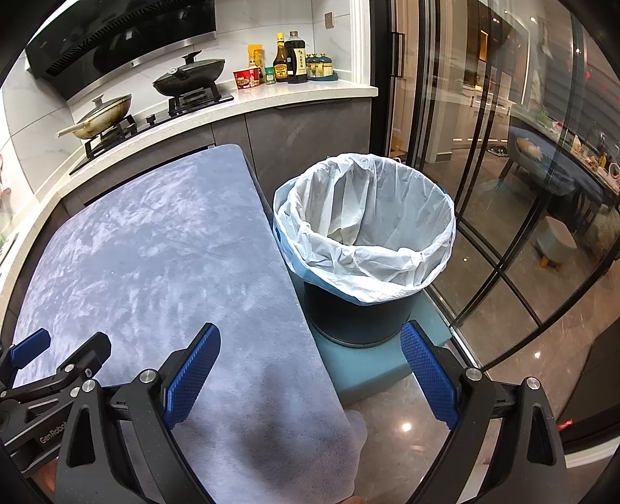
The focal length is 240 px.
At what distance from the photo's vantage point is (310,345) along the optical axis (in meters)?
0.20

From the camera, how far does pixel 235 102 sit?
0.67 meters

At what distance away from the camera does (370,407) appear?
0.75m

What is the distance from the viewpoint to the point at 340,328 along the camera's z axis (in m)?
0.46

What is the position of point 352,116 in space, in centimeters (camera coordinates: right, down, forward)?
(16.3, -58.1, 83.4)

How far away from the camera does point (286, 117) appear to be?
0.75 m

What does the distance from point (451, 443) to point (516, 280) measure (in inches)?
30.78

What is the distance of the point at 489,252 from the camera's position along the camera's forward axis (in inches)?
24.88

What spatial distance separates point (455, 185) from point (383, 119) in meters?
0.45

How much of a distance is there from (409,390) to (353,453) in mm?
806

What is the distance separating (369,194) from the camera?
1.461 ft

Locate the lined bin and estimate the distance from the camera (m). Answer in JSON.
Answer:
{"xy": [364, 229], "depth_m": 0.509}

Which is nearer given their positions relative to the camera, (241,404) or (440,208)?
(241,404)

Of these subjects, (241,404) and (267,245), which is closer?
(241,404)

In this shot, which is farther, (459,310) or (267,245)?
(459,310)

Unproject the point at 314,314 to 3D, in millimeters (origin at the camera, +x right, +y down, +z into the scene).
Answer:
(5, 108, 483)

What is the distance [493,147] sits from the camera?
1.603 feet

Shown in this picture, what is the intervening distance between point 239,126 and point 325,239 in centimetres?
68.2
